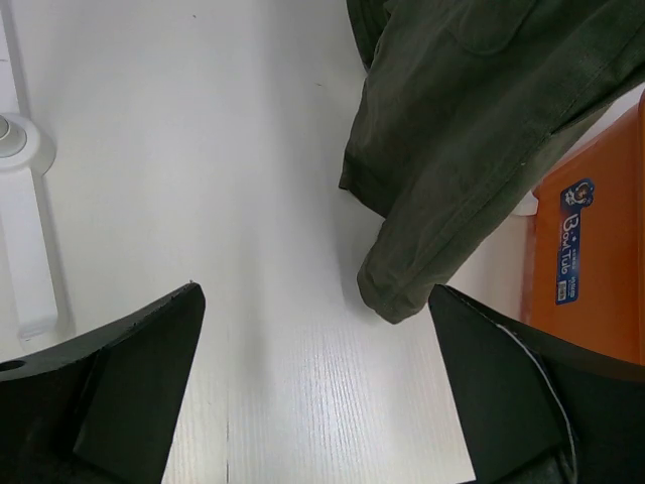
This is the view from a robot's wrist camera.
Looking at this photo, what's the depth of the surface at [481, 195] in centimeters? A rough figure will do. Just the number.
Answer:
21
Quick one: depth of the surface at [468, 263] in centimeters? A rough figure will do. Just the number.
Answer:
42
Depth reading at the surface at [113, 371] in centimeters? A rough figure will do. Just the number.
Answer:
9
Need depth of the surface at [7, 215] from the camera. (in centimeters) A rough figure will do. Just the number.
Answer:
33
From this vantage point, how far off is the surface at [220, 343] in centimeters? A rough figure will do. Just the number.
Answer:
35
